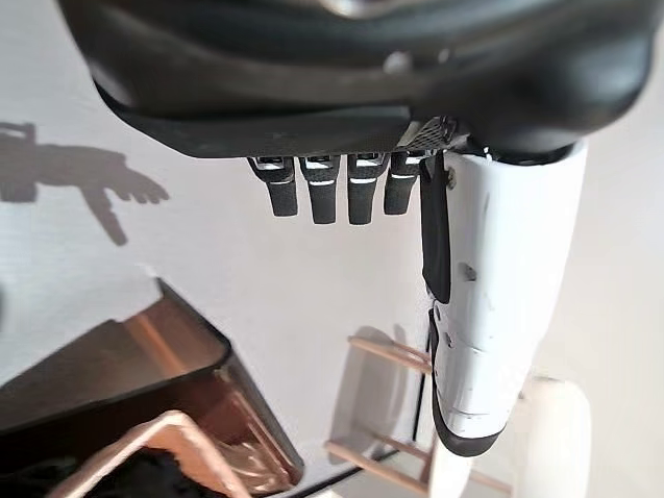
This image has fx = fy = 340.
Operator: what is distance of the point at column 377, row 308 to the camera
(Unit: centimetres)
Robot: Approximately 124.4 cm.
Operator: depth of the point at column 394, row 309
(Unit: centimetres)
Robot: Approximately 135.2 cm.
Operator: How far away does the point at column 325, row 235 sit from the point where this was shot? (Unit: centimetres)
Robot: Approximately 98.0 cm.
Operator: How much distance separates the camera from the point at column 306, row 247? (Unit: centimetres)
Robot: Approximately 92.5 cm.
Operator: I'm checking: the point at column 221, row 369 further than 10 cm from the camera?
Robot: Yes.
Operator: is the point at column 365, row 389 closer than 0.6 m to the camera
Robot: No.
